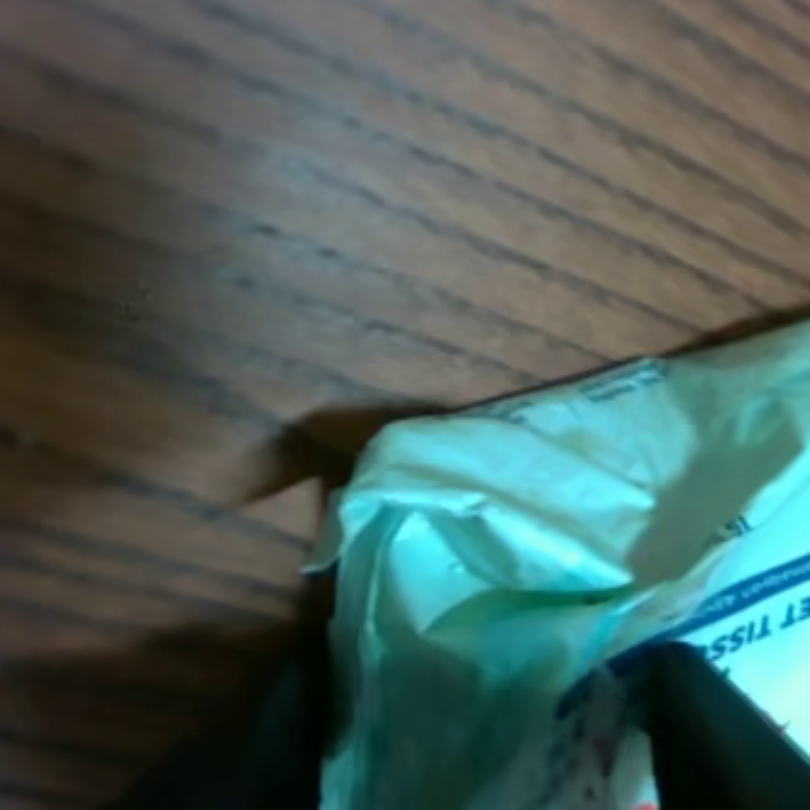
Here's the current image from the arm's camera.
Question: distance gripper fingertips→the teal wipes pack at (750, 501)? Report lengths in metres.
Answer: 0.038 m

